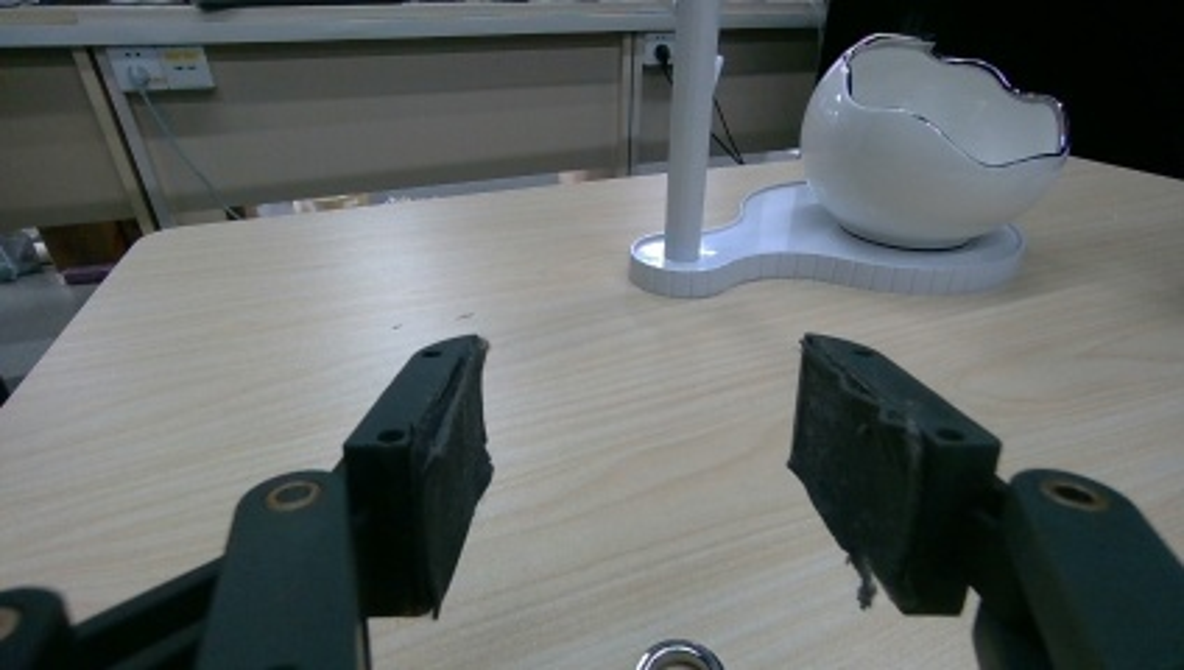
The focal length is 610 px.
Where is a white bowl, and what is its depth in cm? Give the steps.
Pixel: (934, 146)
Opposite edges: (807, 107), (1043, 193)
Apparent size = √((1043 - 807)² + (193 - 107)²) = 251 px
Physical size ≈ 12.9 cm
Distance from the camera = focal length · physical size / apparent size = 610 · 12.9 / 251 = 31.4 cm
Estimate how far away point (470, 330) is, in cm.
29.7
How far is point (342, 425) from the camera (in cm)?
23.3
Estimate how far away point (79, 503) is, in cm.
19.9
